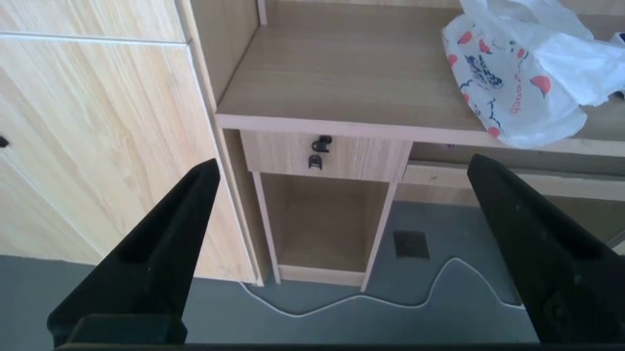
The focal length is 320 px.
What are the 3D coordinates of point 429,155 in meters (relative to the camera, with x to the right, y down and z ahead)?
(0.220, -0.048, 0.600)

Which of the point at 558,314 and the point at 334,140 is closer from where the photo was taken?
the point at 558,314

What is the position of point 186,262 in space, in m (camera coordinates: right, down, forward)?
(-0.039, 0.026, 0.101)

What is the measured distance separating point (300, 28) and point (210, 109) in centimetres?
32.1

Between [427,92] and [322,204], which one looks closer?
[427,92]

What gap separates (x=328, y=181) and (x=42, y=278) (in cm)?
96.2

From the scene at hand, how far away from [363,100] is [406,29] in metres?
0.288

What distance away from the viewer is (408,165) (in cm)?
59.2

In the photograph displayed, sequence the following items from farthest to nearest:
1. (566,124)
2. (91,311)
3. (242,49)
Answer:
(242,49) → (566,124) → (91,311)

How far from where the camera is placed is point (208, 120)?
1.718 feet

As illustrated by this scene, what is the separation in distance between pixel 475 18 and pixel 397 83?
151 mm

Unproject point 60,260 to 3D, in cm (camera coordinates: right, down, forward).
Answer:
(-81.9, 26.0, 105.1)

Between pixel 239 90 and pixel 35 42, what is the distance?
0.934 feet

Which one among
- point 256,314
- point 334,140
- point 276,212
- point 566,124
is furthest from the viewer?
point 256,314

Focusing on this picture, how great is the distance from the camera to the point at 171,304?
9.2 centimetres

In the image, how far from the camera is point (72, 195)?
0.717m

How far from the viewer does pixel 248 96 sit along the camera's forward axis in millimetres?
549

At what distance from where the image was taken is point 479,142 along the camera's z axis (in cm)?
51.2

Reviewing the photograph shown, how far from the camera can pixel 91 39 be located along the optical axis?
1.440 feet

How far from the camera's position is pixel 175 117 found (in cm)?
52.5

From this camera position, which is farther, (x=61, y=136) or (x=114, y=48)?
(x=61, y=136)

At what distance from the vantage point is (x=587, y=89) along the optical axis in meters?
0.387

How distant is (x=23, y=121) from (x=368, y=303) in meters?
0.968
